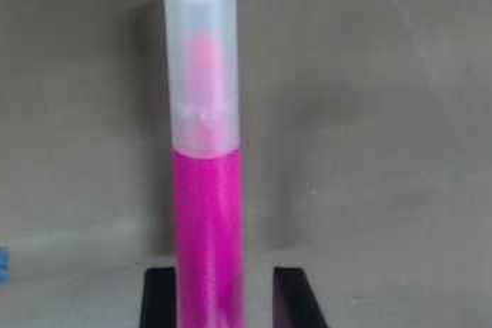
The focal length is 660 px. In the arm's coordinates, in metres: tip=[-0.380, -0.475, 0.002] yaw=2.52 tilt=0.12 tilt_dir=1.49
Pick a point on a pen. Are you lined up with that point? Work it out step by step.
Pen: at (200, 12)
Going straight down, the gripper lands at: (224, 308)
Offset right in the image ≈ -0.004 m
Offset up in the image ≈ 0.072 m
Image right, in the arm's axes = (cos(yaw), sin(yaw)) = (cos(2.52), sin(2.52)) = (-0.813, 0.582)
Image up, in the arm's axes = (-sin(yaw), cos(yaw)) = (-0.582, -0.813)
Move = offset right × image right + offset up × image up = -0.004 × (-0.813, 0.582) + 0.072 × (-0.582, -0.813) = (-0.039, -0.061) m
New position = tip + move = (-0.380, -0.475) + (-0.039, -0.061) = (-0.419, -0.536) m
Distance to move = √((-0.039)² + (-0.061)²) = 0.072 m
Lined up (within 0.02 m)? 0.072 ≥ 0.02, so no
